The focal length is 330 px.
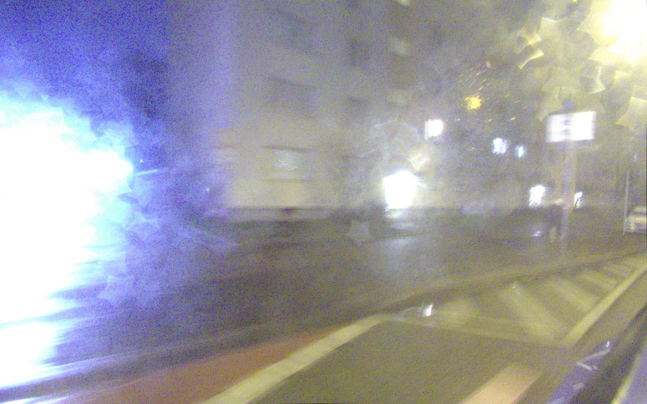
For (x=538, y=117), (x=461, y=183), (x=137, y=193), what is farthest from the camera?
(x=538, y=117)

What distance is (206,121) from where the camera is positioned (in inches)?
616

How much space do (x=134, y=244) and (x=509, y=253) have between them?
9647 mm

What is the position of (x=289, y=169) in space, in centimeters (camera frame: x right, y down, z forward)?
(-130, -124, 1475)

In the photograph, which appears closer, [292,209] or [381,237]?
[381,237]

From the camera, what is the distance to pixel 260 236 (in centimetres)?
979

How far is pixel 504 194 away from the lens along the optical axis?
2574cm

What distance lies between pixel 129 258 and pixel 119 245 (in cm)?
196

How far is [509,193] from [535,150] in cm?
602

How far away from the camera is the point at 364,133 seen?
17.0m

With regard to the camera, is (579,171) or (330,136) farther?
(579,171)

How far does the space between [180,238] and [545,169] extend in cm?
3197

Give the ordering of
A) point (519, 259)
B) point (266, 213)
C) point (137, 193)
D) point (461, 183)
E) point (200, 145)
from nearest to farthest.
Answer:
point (519, 259)
point (266, 213)
point (200, 145)
point (137, 193)
point (461, 183)

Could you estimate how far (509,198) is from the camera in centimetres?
2626

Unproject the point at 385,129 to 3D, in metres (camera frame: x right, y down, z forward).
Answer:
(3.55, -3.56, 17.91)

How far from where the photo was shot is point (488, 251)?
30.0 feet

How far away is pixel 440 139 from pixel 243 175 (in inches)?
530

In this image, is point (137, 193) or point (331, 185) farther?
point (137, 193)

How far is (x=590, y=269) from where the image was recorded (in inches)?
308

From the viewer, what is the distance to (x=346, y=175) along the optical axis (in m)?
16.6

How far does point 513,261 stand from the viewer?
7.91m

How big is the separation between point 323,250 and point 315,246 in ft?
1.90

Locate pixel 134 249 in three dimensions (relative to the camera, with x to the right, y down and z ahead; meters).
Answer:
(-4.04, 1.09, 7.30)
